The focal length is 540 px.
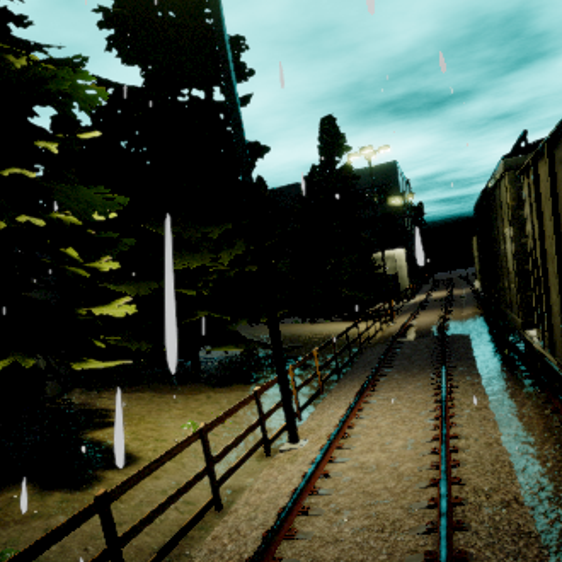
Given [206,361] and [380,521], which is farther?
[206,361]

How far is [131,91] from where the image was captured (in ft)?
60.8

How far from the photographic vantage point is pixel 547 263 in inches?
307

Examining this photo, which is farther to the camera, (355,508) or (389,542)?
(355,508)

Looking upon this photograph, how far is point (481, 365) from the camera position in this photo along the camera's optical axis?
51.6 ft

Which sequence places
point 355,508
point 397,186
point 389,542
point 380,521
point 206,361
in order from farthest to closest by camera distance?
1. point 397,186
2. point 206,361
3. point 355,508
4. point 380,521
5. point 389,542

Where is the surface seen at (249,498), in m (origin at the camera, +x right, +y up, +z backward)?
(-0.51, -3.53, -8.34)

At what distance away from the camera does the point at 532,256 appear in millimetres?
9322

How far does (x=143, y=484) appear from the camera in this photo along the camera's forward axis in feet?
28.8

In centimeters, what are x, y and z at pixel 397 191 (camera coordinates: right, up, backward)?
(1363, 969, -6527)

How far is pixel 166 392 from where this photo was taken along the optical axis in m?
15.7

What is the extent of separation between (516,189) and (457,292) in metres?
44.8

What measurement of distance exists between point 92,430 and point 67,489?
3224 millimetres

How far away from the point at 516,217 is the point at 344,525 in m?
7.23

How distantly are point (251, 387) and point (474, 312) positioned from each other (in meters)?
19.1

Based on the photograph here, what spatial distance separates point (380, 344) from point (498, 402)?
505 inches

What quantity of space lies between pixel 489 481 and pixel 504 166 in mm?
6390

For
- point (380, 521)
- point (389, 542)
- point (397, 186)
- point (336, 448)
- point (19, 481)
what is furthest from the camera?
point (397, 186)

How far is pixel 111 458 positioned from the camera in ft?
32.0

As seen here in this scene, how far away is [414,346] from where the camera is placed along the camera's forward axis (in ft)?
70.3

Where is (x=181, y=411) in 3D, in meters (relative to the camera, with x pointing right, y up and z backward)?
(-2.51, -3.37, -13.59)

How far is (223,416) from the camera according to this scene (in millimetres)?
9098

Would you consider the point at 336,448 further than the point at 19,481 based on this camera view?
Yes
